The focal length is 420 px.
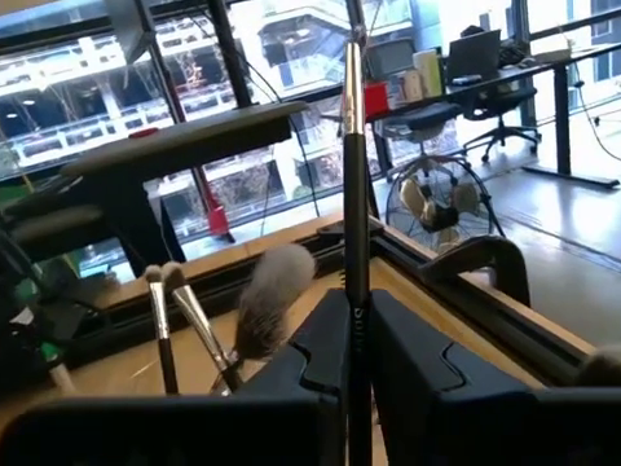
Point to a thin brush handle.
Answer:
[352,168]

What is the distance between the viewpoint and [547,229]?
216.8cm

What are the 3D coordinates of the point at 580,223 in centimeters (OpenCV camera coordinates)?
(141.0, -5.0, 214.8)

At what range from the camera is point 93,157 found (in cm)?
73.0

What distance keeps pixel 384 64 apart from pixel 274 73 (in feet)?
2.860

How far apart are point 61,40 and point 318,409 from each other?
138.68 inches

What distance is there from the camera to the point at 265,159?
126.86 inches

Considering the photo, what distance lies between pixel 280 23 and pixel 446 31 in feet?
4.347

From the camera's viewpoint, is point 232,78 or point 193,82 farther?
point 193,82

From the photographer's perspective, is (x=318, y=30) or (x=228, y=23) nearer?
(x=228, y=23)

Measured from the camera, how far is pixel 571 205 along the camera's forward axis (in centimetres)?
236.4

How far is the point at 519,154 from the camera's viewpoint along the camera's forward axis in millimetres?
3373

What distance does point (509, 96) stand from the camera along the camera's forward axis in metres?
3.181

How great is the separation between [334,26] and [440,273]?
332.2 centimetres

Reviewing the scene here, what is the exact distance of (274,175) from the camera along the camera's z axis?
3.257 meters

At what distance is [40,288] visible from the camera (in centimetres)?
42.6

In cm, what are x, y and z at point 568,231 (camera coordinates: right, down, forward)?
(131.4, -1.0, 209.5)

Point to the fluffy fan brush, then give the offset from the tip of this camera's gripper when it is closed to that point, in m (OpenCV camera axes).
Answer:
[269, 297], offset (-0.028, 0.005, 0.045)

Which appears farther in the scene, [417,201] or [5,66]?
[5,66]
